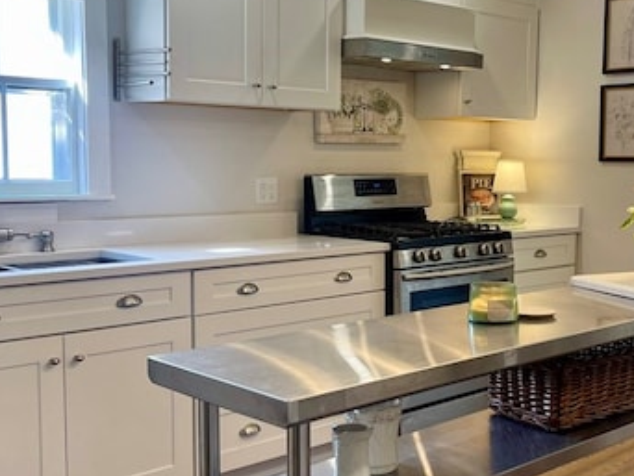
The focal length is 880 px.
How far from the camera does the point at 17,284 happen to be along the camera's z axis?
2772mm

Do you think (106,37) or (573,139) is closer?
(106,37)

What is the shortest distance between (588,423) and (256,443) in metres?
1.56

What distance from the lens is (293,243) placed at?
3771 mm

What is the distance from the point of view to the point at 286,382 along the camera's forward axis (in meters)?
1.51

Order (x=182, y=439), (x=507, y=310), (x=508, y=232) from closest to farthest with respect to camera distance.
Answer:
(x=507, y=310)
(x=182, y=439)
(x=508, y=232)

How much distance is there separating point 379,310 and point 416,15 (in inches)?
55.6

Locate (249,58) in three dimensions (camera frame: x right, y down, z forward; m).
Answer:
(-0.27, -0.73, 3.64)

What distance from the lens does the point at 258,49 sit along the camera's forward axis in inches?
144

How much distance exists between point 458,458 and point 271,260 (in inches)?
60.7

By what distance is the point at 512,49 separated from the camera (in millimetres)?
4722

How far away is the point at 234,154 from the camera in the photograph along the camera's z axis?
13.1ft

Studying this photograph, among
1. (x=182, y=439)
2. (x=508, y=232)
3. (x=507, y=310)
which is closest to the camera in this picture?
(x=507, y=310)

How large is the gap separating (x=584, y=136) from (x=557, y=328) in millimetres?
2964

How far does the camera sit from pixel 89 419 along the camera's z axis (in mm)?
2968

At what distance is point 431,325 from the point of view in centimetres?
202

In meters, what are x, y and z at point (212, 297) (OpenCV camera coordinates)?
(-0.37, 0.21, 3.23)

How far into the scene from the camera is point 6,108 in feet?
11.4

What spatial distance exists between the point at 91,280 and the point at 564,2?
3.09 metres

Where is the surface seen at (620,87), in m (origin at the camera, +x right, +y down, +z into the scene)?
(1.58, -0.79, 4.48)

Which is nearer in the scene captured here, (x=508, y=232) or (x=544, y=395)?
(x=544, y=395)

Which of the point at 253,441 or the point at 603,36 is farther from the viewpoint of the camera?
the point at 603,36

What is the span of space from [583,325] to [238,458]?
1.72 m
